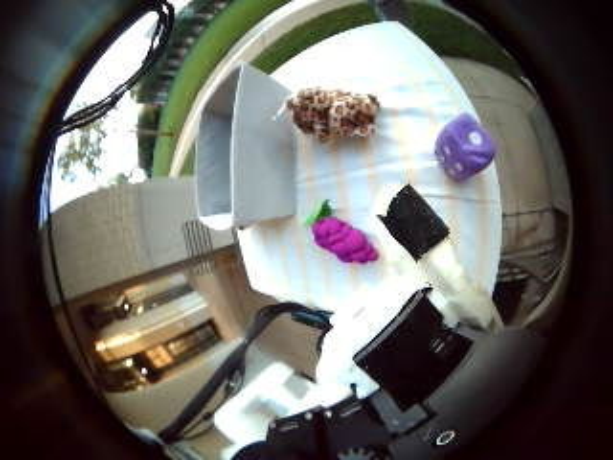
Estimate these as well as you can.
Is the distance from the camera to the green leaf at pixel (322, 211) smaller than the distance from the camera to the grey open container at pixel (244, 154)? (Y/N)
N
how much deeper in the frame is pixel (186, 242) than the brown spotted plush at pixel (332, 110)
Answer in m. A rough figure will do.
0.92 m
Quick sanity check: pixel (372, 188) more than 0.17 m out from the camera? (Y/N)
Y
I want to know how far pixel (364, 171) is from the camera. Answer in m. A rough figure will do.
0.24 m
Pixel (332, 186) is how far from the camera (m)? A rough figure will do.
0.28 m
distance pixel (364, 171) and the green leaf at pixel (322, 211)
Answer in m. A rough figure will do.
0.11 m
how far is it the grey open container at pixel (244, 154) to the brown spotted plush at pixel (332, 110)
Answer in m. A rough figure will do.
0.16 m
